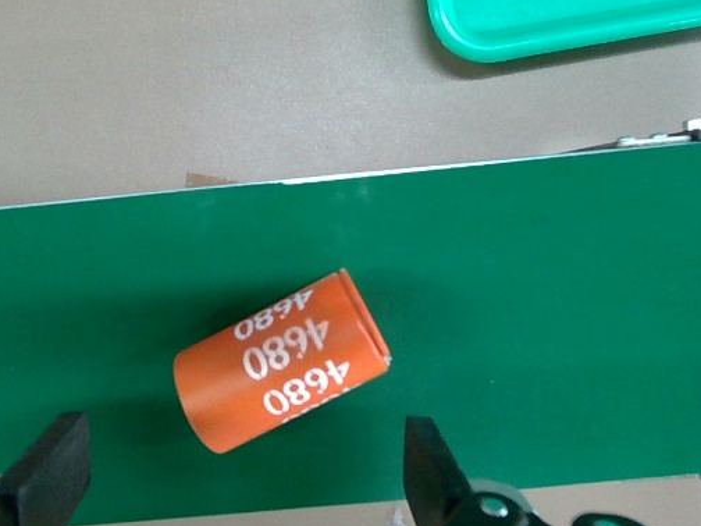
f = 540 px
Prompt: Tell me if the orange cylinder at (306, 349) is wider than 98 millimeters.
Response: No

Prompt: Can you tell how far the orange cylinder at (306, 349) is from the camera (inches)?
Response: 7.3

